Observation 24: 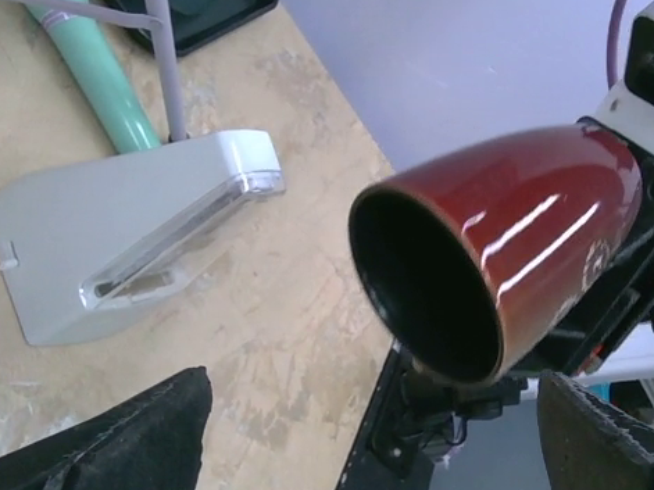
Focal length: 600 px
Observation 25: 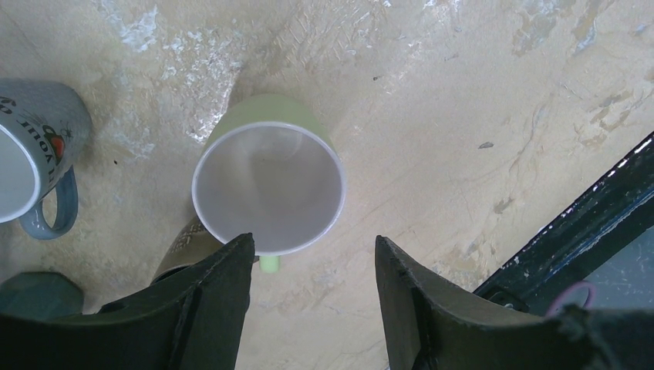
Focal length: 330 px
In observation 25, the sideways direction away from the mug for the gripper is right.
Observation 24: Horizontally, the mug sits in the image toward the right.
